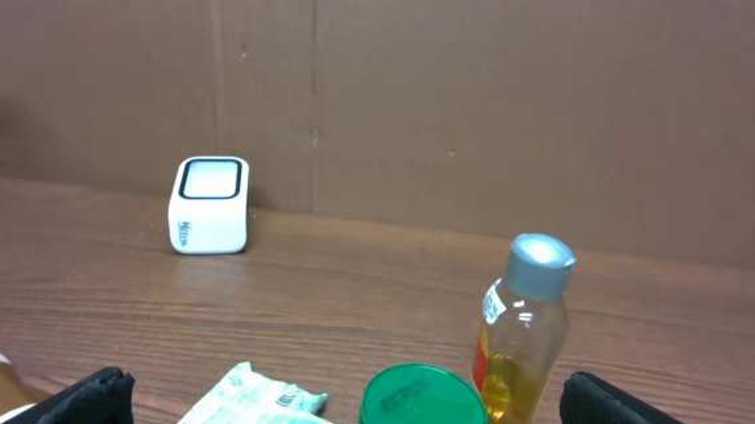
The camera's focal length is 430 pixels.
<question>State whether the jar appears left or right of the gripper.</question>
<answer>Right, judging by the image.</answer>
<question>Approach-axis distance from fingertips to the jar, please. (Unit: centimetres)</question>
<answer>7.9cm from the fingertips.</answer>
